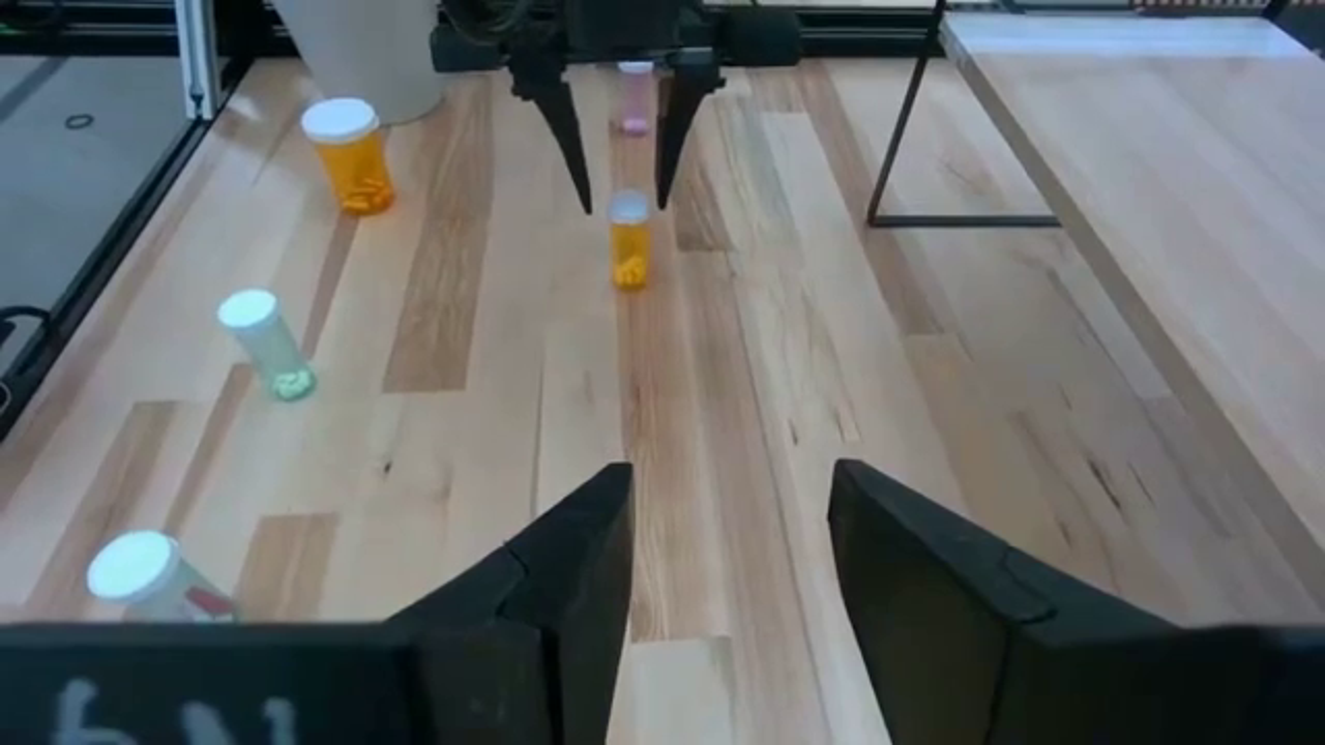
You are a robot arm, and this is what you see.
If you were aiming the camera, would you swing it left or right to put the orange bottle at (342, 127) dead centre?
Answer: Left.
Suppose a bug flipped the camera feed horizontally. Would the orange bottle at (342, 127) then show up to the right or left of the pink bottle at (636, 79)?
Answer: Right.
